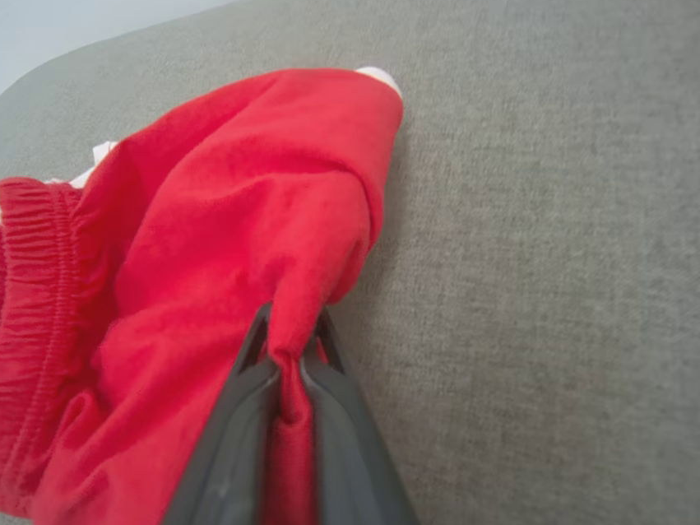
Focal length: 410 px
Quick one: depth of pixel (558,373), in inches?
About 3.5in
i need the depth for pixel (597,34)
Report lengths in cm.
About 13.0cm
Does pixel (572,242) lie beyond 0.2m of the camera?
No
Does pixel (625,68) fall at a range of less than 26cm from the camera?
Yes
